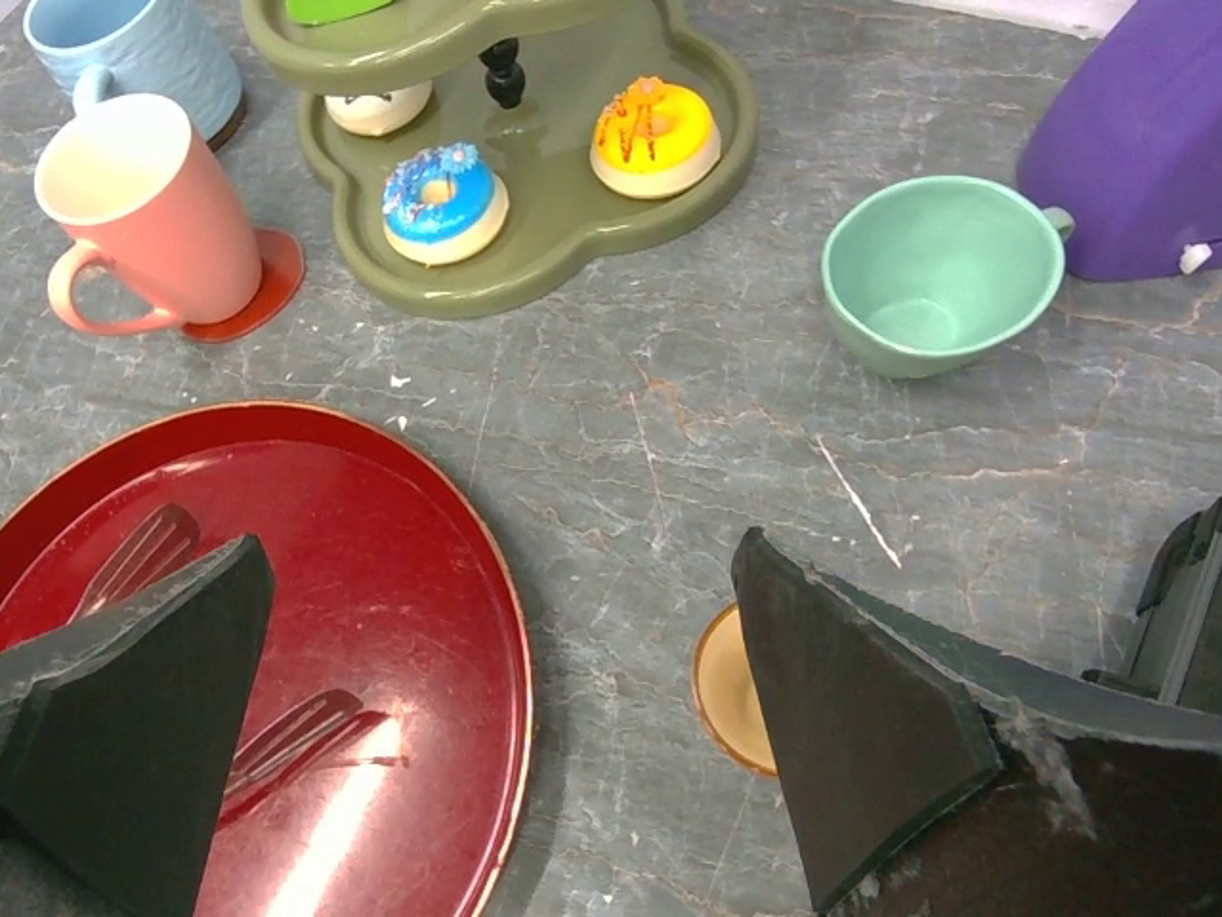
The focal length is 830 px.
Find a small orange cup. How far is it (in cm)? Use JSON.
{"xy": [724, 690], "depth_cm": 28.8}
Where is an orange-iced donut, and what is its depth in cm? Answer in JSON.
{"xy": [652, 134], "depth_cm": 43.3}
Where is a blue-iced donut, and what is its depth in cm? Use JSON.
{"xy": [434, 197], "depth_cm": 44.7}
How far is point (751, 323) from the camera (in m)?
0.41
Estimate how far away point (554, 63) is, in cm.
50.4
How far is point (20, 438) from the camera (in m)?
0.47
